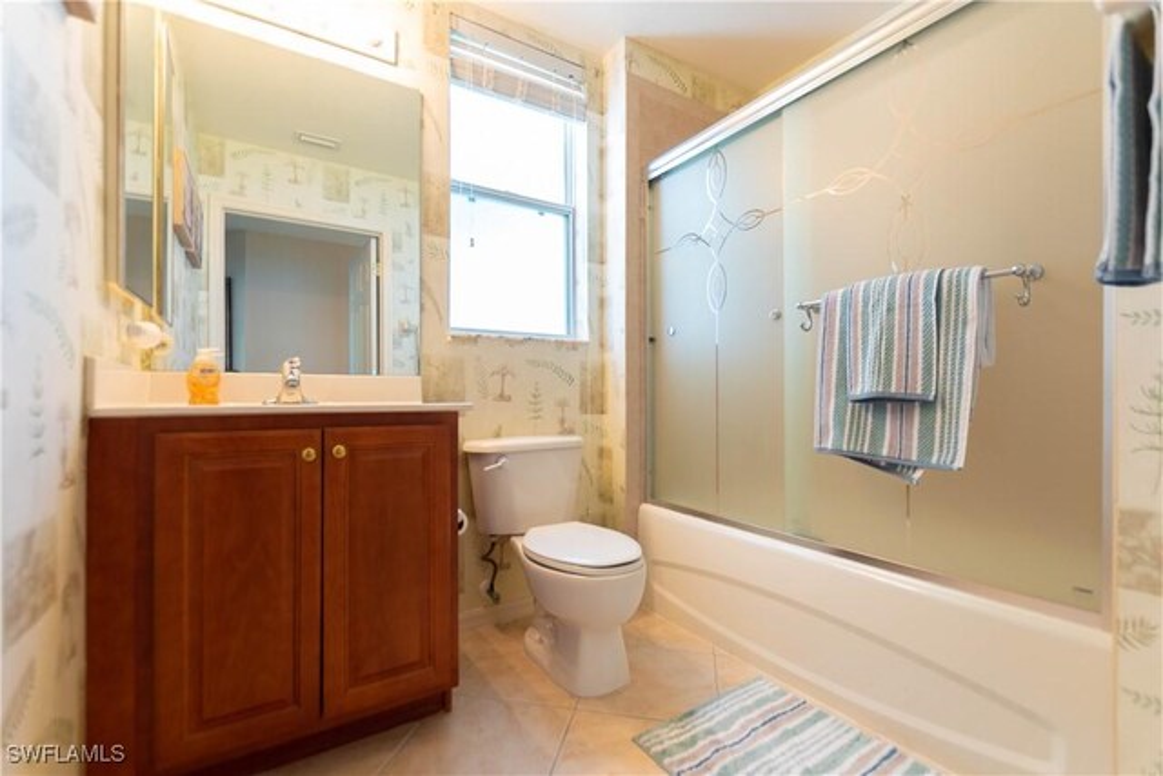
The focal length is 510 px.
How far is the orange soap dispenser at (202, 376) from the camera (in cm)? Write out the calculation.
Edges: (204, 347), (204, 405)
Actual size ≈ 14.7 cm
Size in pixels = 405 − 347 = 58 px
Distance = focal length × actual size ÷ size in pixels = 510 × 14.7 ÷ 58 = 129.3 cm
